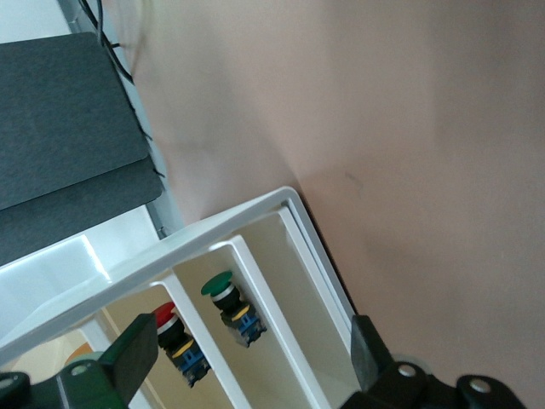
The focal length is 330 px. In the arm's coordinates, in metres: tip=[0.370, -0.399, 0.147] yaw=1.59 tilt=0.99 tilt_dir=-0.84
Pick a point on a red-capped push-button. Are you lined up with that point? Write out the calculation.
Red-capped push-button: pixel (165, 317)
Spot straight below the gripper: (418, 205)
Gap right in the image ≈ -0.133 m
Gap up in the image ≈ -0.125 m
Image right, in the arm's axes = (cos(yaw), sin(yaw)) = (cos(1.59), sin(1.59)) = (-0.019, 1.000)
Image up, in the arm's axes = (-sin(yaw), cos(yaw)) = (-1.000, -0.019)
Move = gap right * image right + gap up * image up = -0.133 * (-0.019, 1.000) + (-0.125) * (-1.000, -0.019) = (0.128, -0.131) m
New position = tip + move = (0.370, -0.399) + (0.128, -0.131) = (0.498, -0.530) m
Length of the move = sqrt(0.128^2 + (-0.131)^2) = 0.183 m
Lined up (within 0.02 m)? 0.183 >= 0.02, so no
